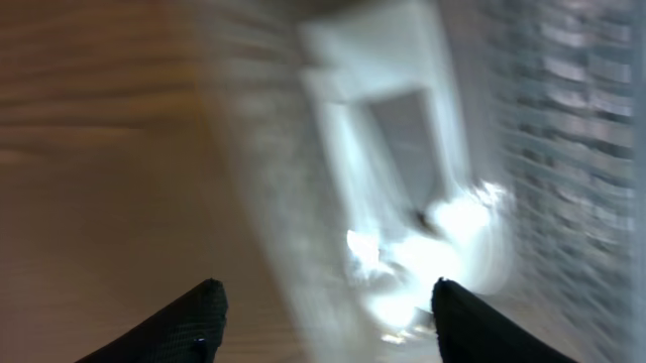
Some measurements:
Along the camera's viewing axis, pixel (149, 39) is 186 mm out.
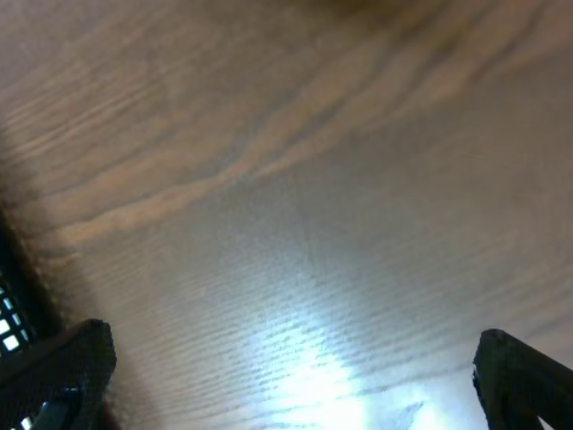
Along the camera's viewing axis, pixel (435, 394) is 256 mm out.
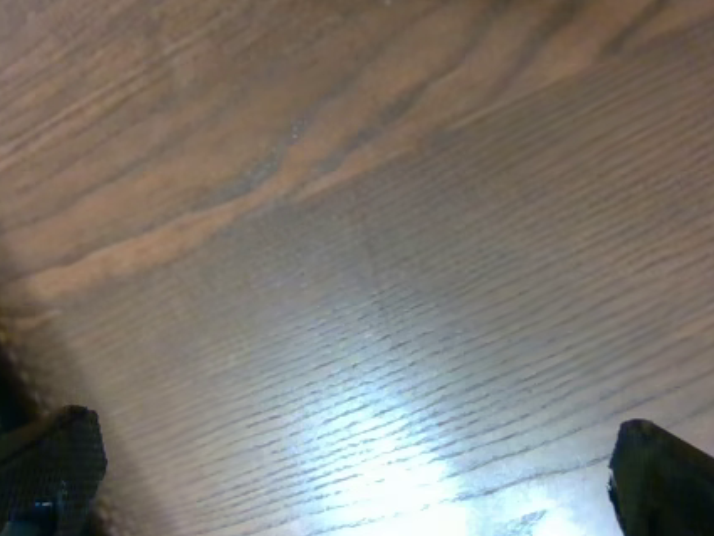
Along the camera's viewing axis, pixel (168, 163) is 257 mm out.
